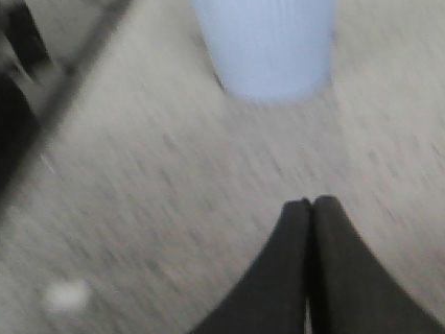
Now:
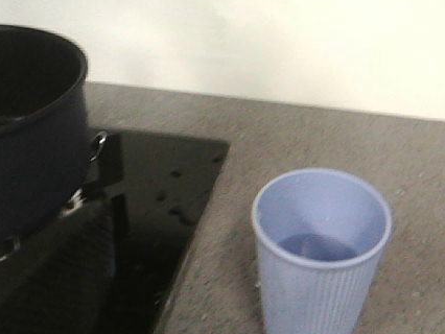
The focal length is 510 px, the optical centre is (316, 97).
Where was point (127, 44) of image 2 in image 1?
out of view
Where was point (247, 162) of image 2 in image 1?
out of view
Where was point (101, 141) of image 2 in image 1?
out of view
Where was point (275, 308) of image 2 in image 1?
out of view
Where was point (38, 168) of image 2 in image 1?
out of view
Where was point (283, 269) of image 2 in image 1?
out of view
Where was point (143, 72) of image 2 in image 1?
out of view
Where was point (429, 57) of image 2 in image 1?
out of view
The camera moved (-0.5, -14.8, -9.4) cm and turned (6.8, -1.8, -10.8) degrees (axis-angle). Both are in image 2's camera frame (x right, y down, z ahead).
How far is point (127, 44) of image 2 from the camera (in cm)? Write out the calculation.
In image 1: out of view, so can't triangulate
Depth ~ 60.9 cm
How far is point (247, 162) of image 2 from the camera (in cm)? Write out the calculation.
In image 1: out of view, so can't triangulate
Depth ~ 52.5 cm
